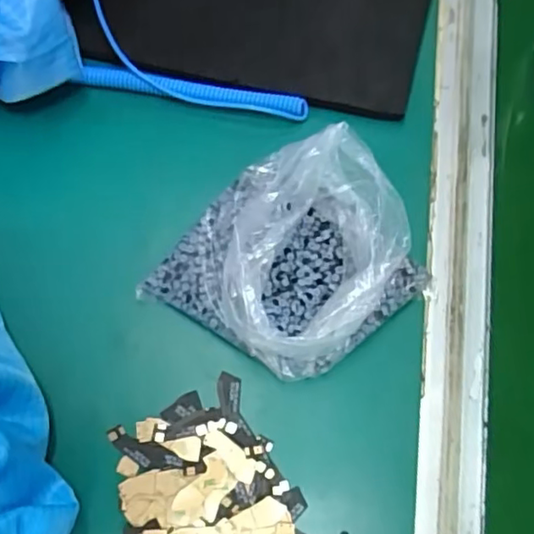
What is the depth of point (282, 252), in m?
0.312
